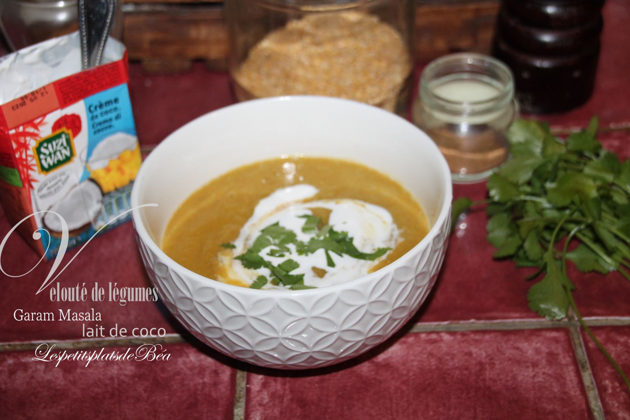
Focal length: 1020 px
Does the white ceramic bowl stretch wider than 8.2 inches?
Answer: no
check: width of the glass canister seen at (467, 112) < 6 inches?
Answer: yes
